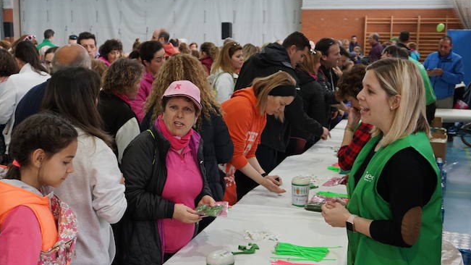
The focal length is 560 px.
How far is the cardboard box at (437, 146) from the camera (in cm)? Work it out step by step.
Endpoints: (439, 128), (437, 159)
Physical size ≈ 33.4 cm
Apparent size = sqrt((439 - 437)^2 + (159 - 128)^2) = 31 px
Depth = focal length * physical size / apparent size = 560 * 33.4 / 31 = 603.4 cm
